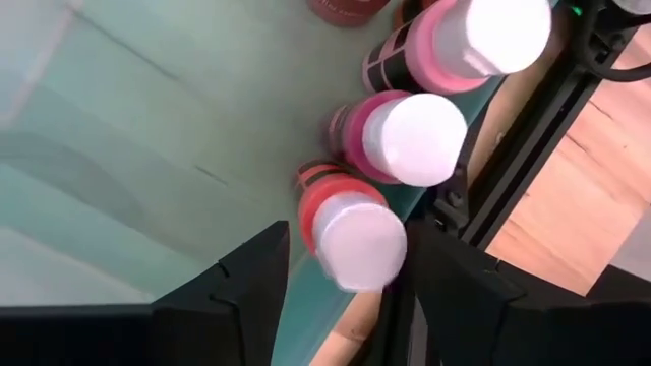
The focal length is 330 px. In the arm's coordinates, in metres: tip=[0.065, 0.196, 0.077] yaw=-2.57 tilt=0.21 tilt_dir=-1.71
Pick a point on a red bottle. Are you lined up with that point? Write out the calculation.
Red bottle: at (350, 239)
Going straight down, the gripper lands at: (355, 236)
Gap right in the image ≈ -0.005 m
Gap up in the image ≈ 0.005 m
Image right, in the arm's axes = (cos(yaw), sin(yaw)) = (cos(-2.57), sin(-2.57)) = (-0.841, -0.541)
Image up, in the arm's axes = (-sin(yaw), cos(yaw)) = (0.541, -0.841)
Move = gap right × image right + gap up × image up = -0.005 × (-0.841, -0.541) + 0.005 × (0.541, -0.841) = (0.007, -0.001) m
Goal = tip + move = (0.065, 0.196) + (0.007, -0.001) = (0.072, 0.195) m
Distance to move = √(0.007² + (-0.001)²) = 0.007 m
Lined up (within 0.02 m)? 0.007 < 0.02, so yes
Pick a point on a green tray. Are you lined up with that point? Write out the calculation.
Green tray: at (123, 153)
Going straight down, the gripper lands at: (355, 236)
Gap right in the image ≈ -0.106 m
Gap up in the image ≈ 0.020 m
Image right, in the arm's axes = (cos(yaw), sin(yaw)) = (cos(-2.57), sin(-2.57)) = (-0.841, -0.541)
Image up, in the arm's axes = (-sin(yaw), cos(yaw)) = (0.541, -0.841)
Move = gap right × image right + gap up × image up = -0.106 × (-0.841, -0.541) + 0.020 × (0.541, -0.841) = (0.100, 0.041) m
Goal = tip + move = (0.065, 0.196) + (0.100, 0.041) = (0.165, 0.237) m
Distance to move = √(0.100² + 0.041²) = 0.108 m
Lined up (within 0.02 m)? 0.108 ≥ 0.02, so no
